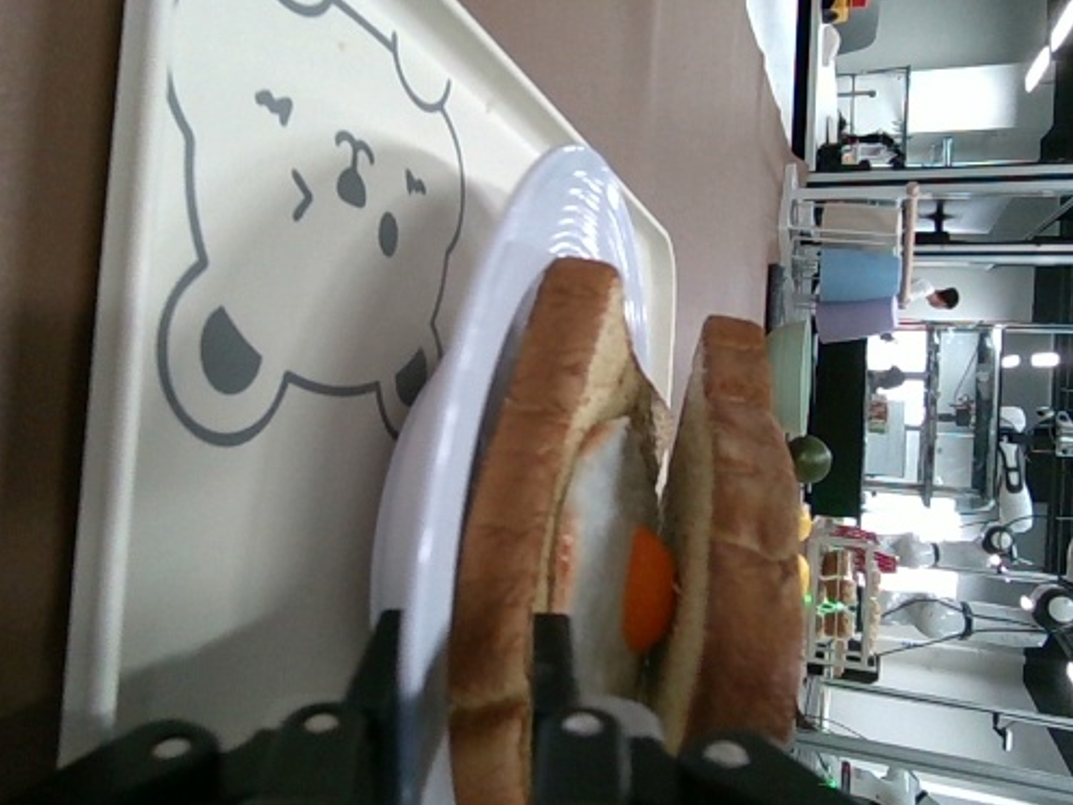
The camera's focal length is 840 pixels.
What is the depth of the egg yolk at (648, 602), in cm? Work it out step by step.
Real size: about 2.7 cm
Opposite edges: (648, 529), (648, 650)
Size in pixels = 650 - 529 = 121 px
Depth = focal length * real size / size in pixels = 840 * 2.7 / 121 = 18.7 cm
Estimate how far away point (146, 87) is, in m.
0.13
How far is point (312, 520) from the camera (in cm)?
18.3
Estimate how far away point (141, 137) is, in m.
0.13
